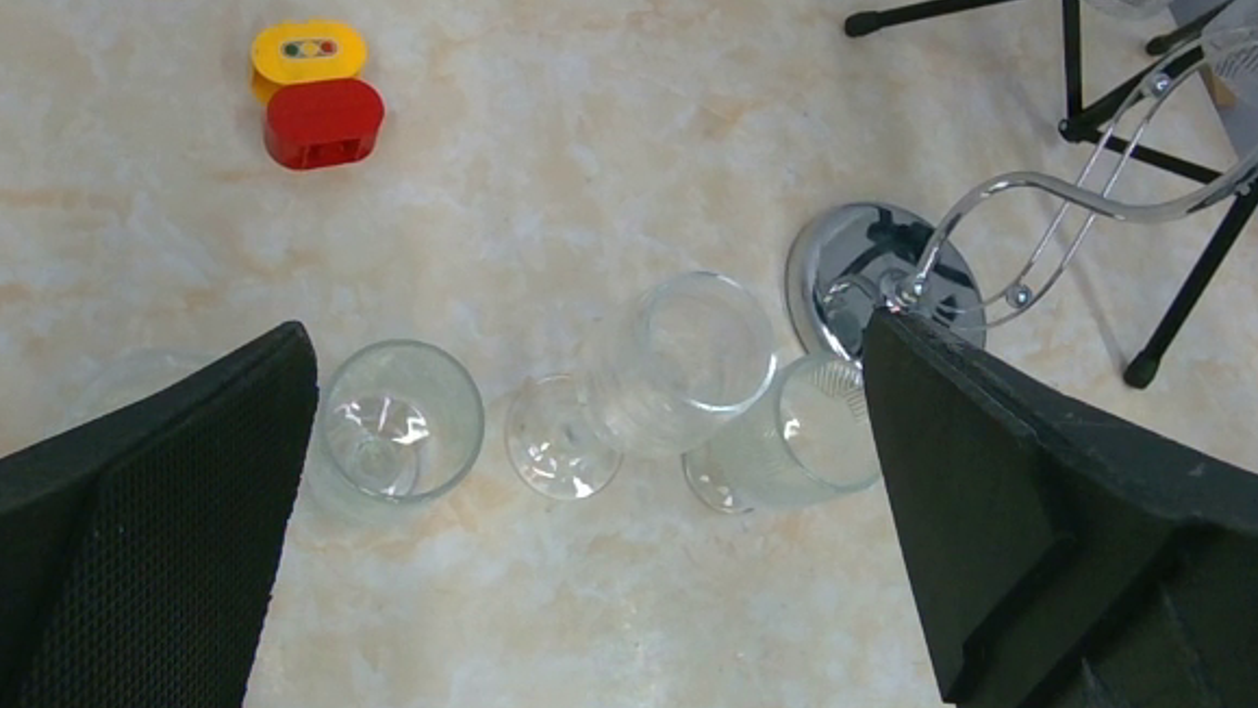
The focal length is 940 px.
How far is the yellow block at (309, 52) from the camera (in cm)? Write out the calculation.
Real span ≈ 6.2 cm
Opposite edges: (253, 70), (358, 37)
Apparent span = sqrt((358 - 253)^2 + (70 - 37)^2) = 110 px
Distance = focal length * real span / apparent span = 940 * 6.2 / 110 = 53.0 cm
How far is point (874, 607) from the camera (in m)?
0.540
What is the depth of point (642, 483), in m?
0.523
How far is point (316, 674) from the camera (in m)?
0.429
